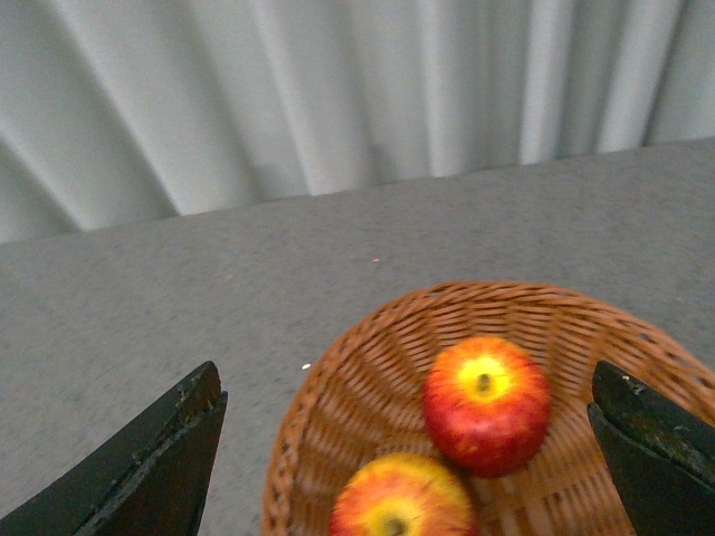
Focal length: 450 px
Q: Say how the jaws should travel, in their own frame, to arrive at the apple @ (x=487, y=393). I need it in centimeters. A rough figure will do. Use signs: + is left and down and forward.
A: [-6, +10, +9]
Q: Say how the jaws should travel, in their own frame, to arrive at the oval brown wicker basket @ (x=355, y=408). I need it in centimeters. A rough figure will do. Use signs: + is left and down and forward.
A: [+1, +14, +12]
